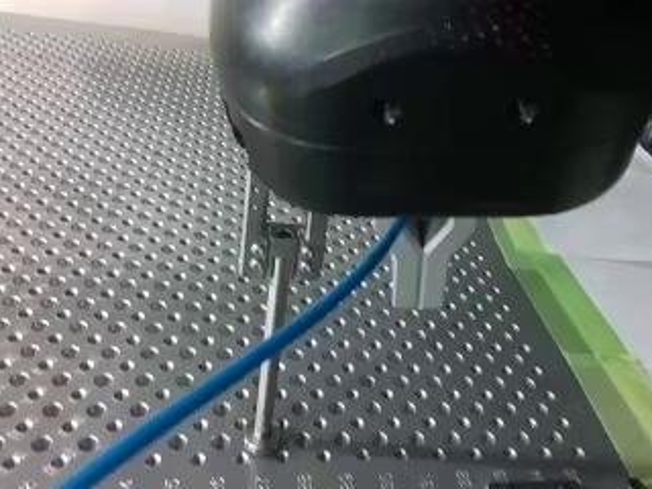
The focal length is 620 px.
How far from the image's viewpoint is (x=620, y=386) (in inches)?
14.69

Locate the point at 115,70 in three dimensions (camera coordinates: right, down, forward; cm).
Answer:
(-22.4, -18.6, 68.8)

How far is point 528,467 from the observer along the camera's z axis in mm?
312

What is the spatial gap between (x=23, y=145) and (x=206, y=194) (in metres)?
0.155

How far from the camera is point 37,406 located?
0.311m

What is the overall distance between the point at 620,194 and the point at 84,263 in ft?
1.743

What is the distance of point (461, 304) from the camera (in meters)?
0.421

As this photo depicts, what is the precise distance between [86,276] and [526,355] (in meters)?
0.281

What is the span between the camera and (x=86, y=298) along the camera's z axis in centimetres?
37.9

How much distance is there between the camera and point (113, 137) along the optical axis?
1.831 ft

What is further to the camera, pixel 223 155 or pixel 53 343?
pixel 223 155

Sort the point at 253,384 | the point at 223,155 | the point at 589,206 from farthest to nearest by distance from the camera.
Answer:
the point at 589,206
the point at 223,155
the point at 253,384

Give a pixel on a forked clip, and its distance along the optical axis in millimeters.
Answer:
[282,233], 242 millimeters

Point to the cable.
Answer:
(241, 371)

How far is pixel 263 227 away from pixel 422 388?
167 mm

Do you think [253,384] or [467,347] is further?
[467,347]

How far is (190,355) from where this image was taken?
1.161ft

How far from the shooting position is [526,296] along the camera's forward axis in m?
0.441

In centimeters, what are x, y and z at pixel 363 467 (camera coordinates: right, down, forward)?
(1.8, 11.0, 30.1)

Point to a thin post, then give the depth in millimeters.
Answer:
(265, 390), 285 millimeters
